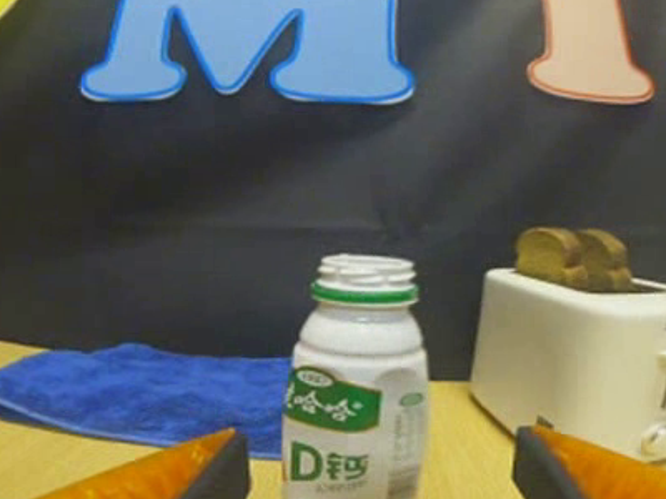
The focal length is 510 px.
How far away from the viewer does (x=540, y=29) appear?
18.84 inches

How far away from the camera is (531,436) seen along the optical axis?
0.441 feet

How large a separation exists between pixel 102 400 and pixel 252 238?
23.5 cm

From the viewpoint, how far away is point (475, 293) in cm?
51.7

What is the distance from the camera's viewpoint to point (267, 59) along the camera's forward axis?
48.1 centimetres

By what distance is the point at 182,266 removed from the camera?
0.511m

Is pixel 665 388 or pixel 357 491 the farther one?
pixel 665 388

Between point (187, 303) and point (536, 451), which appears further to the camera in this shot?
point (187, 303)

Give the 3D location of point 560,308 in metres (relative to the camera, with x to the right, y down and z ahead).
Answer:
(0.165, 0.047, 0.339)

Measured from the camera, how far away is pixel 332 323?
19.7 centimetres

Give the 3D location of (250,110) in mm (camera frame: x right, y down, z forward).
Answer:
(-84, -160, 489)

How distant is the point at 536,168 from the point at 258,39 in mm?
331

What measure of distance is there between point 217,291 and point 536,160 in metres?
0.372

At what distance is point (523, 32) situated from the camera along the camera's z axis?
18.88 inches

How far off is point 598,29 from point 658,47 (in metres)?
0.095

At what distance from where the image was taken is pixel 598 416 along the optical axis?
293mm

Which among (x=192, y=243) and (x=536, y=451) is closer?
(x=536, y=451)

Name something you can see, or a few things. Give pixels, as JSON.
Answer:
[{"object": "water bottle", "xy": [355, 410]}]
